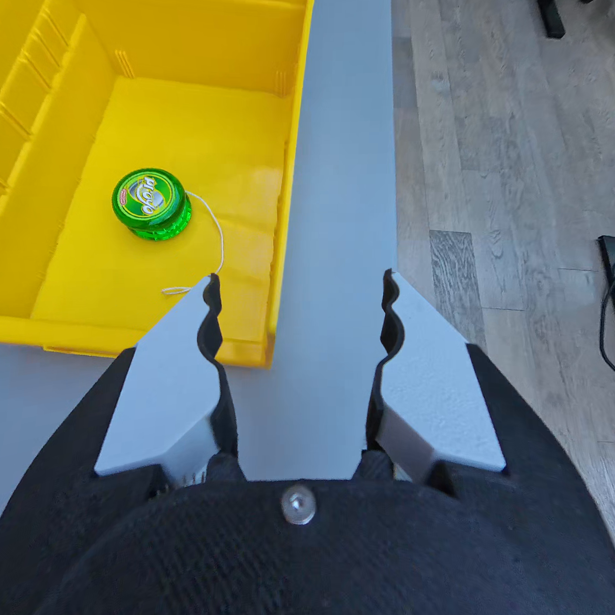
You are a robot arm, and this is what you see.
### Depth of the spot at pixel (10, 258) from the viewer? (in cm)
Roughly 20.9 centimeters from the viewpoint.

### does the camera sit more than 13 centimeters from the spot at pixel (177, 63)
yes

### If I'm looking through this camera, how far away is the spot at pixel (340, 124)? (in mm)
304 millimeters.

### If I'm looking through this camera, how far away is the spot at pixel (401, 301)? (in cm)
That's 10.9 centimeters.

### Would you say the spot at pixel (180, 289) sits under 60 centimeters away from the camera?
yes

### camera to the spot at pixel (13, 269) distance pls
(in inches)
Estimated at 8.3 inches.

